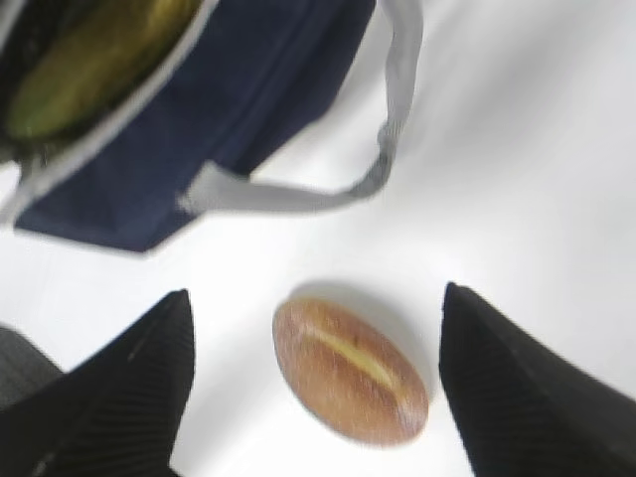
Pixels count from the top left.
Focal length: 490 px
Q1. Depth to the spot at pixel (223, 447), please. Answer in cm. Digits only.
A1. 35.6

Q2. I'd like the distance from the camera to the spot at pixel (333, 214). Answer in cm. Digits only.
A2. 33.9

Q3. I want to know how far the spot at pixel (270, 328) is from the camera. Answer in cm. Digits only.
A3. 34.8

